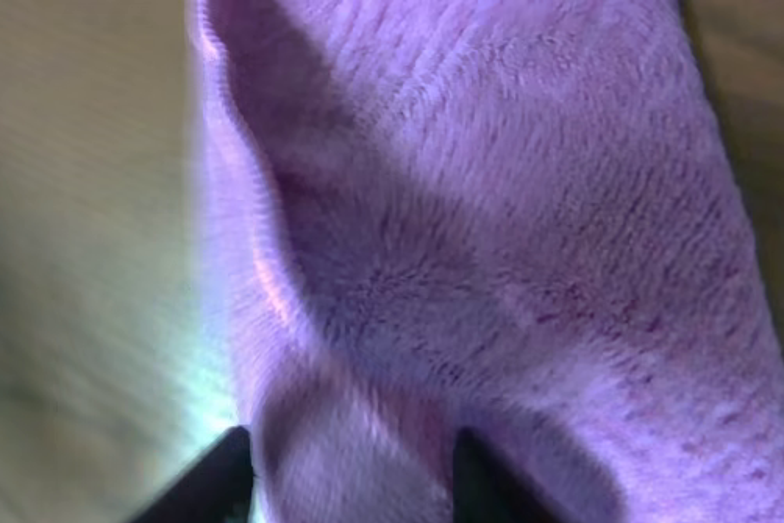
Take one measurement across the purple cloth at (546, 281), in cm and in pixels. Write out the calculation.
Real size: about 16.0 cm
Edge pixels: (216, 281), (759, 281)
Size in pixels = 759 - 216 = 543 px
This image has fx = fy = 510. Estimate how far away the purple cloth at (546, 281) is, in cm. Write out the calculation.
Depth = focal length * real size / size in pixels = 510 * 16.0 / 543 = 15.0 cm
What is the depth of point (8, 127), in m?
0.192
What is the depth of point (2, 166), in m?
0.196
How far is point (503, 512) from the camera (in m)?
0.066
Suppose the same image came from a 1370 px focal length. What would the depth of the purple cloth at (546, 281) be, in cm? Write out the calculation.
Depth = focal length * real size / size in pixels = 1370 * 16.0 / 543 = 40.4 cm
